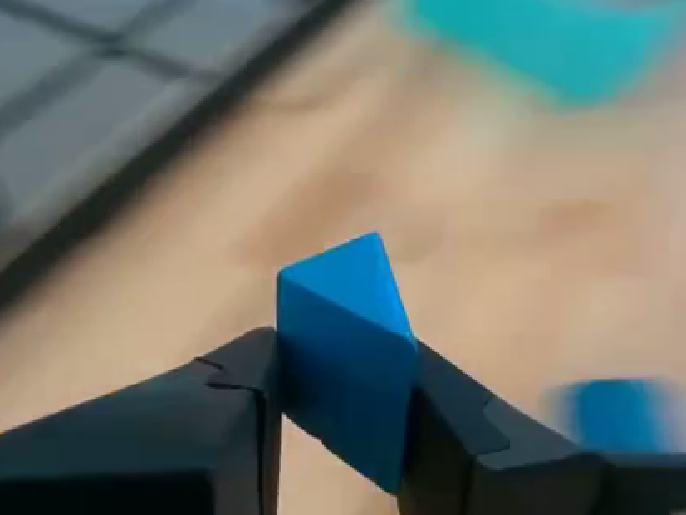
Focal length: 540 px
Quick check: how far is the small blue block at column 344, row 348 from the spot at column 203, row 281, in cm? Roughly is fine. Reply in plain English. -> Looks like 20 cm.
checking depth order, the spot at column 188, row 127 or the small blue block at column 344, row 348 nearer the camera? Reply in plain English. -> The small blue block at column 344, row 348 sits closer.
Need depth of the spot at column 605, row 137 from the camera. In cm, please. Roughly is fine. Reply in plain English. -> Looks like 34 cm.
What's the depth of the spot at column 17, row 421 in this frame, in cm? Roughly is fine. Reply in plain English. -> I'd estimate 22 cm.
